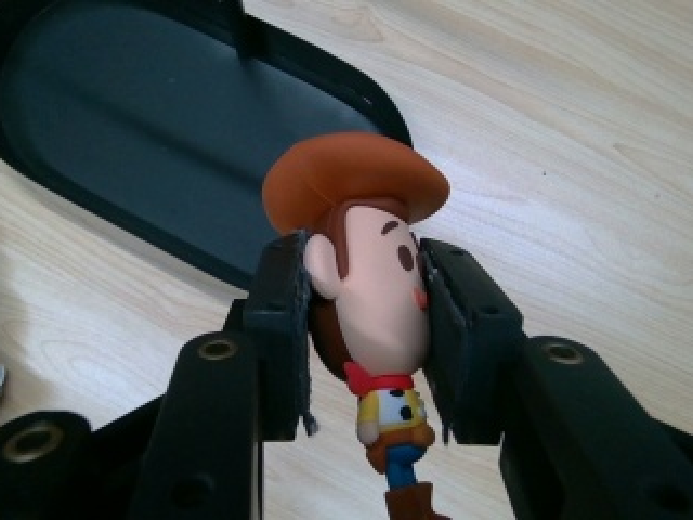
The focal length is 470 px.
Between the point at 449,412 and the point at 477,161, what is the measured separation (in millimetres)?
261

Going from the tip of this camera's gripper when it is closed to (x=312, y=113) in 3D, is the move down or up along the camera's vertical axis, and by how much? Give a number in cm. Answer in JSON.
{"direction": "up", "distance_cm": 10.4}

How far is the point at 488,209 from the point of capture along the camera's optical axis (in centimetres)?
31.4

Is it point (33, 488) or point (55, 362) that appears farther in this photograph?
point (55, 362)

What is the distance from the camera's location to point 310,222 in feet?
0.431

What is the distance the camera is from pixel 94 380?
293 millimetres

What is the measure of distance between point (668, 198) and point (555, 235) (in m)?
0.080

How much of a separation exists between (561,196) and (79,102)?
0.330 m

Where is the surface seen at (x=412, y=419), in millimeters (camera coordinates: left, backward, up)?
(-11, -83, -28)

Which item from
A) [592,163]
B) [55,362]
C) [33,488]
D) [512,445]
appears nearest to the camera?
[33,488]

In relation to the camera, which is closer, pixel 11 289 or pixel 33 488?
pixel 33 488

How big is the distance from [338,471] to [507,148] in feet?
0.775

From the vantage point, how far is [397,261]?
3.92 inches

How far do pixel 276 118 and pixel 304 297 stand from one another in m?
0.246

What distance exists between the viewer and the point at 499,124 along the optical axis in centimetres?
32.1

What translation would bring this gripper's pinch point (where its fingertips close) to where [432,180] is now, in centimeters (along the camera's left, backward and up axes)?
(-1.8, -0.8, 2.6)

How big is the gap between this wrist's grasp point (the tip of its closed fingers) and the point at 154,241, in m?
0.227

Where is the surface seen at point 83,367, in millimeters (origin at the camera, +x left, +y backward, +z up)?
(169, -294, -69)

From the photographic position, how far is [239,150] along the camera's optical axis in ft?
1.016

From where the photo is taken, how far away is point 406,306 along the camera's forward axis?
93 millimetres

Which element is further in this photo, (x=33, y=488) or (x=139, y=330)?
(x=139, y=330)

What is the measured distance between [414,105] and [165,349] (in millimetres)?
231

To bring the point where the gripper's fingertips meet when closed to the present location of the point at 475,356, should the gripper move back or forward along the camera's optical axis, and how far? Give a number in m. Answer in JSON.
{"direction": "back", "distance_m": 0.035}

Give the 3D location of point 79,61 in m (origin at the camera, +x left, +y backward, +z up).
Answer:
(0.184, -0.313, 0.136)

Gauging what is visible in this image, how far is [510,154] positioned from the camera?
31.9 cm

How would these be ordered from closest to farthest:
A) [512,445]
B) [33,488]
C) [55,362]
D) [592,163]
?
[33,488]
[512,445]
[55,362]
[592,163]

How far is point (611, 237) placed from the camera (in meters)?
0.315
